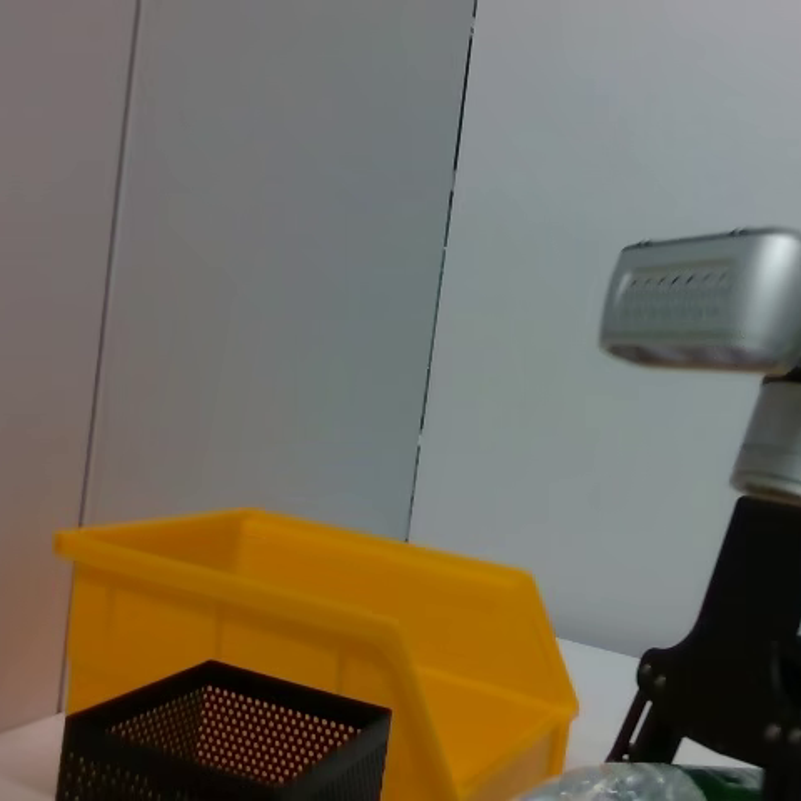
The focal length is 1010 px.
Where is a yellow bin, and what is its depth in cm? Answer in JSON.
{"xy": [439, 638], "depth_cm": 52.5}
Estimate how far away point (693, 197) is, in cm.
85.0
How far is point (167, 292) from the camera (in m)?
0.595
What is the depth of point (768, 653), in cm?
37.5
